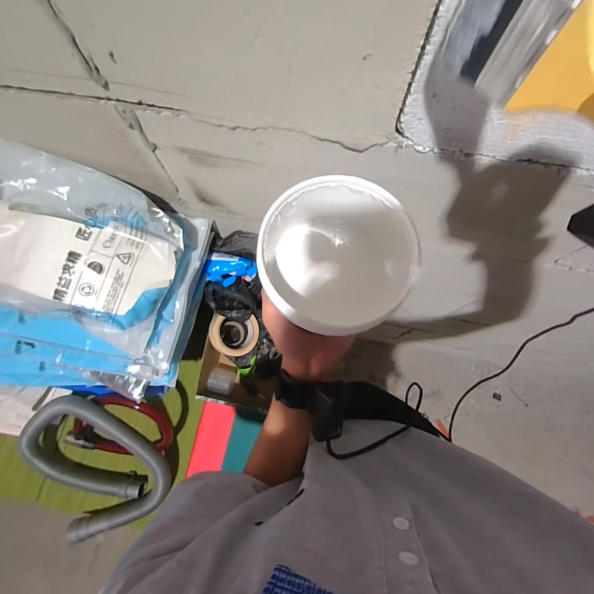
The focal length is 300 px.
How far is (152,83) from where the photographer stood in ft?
0.988

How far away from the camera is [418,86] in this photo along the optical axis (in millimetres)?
254

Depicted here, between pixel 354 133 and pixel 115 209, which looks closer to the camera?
pixel 354 133

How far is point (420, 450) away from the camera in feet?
1.320

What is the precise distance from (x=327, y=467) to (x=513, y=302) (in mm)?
594

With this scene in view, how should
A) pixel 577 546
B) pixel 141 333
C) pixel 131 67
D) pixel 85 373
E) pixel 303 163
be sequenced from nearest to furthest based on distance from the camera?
pixel 577 546, pixel 131 67, pixel 303 163, pixel 141 333, pixel 85 373

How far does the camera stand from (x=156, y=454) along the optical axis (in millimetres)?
620

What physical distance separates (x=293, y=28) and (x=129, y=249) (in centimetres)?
35.4

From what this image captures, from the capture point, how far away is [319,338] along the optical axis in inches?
12.88

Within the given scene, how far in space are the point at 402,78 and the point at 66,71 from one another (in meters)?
0.334

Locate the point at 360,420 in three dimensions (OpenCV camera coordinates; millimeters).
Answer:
(108, 211, 513)

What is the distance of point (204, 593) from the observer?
0.635 feet

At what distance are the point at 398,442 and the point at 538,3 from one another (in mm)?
460

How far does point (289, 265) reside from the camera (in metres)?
0.294

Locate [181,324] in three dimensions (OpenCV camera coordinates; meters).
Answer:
(-0.203, 0.048, 0.532)

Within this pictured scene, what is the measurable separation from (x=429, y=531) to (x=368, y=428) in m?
0.263

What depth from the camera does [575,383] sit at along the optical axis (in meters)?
1.292

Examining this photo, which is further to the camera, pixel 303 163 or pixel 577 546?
pixel 303 163

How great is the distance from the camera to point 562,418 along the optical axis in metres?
1.332

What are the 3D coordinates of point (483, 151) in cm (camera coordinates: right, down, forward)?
(18.8, -14.7, 30.5)

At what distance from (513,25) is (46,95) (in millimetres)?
458

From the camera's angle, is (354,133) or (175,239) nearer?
(354,133)

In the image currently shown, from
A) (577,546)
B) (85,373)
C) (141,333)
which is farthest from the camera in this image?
(85,373)
